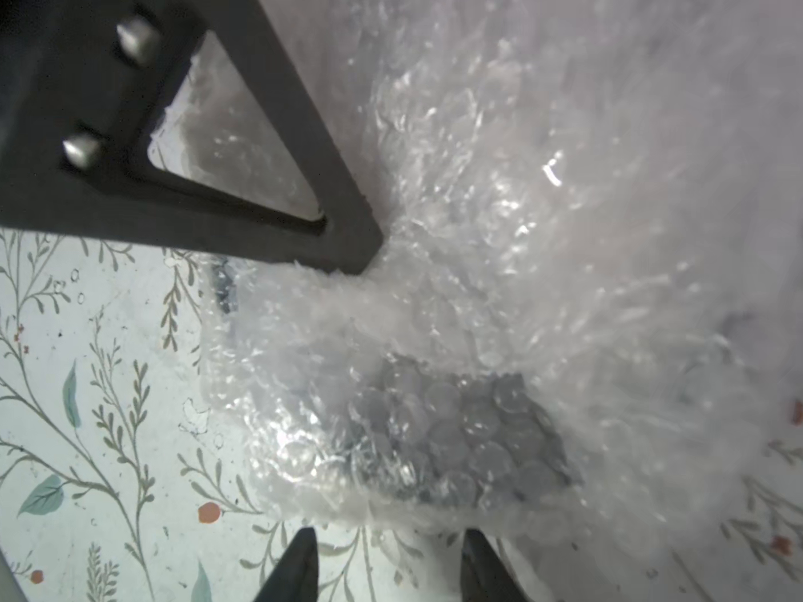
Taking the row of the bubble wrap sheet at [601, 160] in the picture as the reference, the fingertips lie below it.
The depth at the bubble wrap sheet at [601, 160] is 8 centimeters.
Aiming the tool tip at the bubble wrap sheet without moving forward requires 4 centimeters right and 8 centimeters up.
